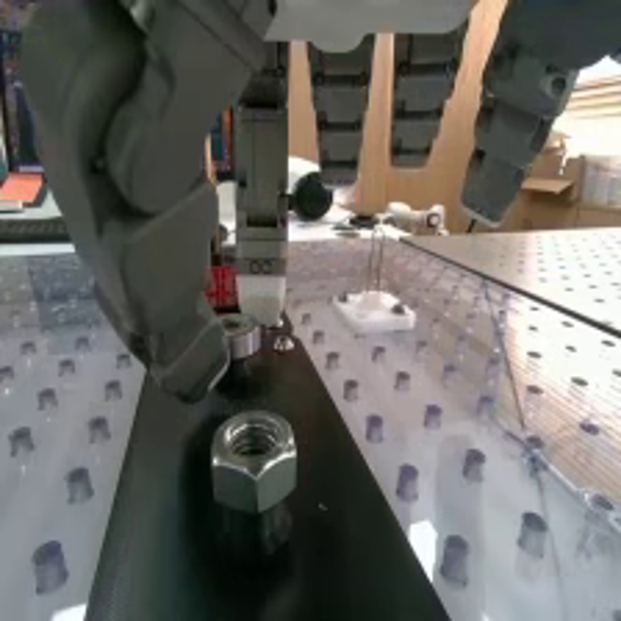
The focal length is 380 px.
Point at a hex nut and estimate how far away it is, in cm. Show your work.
Location: (270, 469)
Edge pixels: (212, 461), (295, 461)
Size in the image = 295 - 212 = 83 px
Actual size ≈ 1.8 cm
Distance from the camera = focal length · actual size / size in the image = 380 · 1.8 / 83 = 8.2 cm
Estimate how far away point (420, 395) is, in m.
0.155
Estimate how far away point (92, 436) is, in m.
0.132
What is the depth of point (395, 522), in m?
0.090
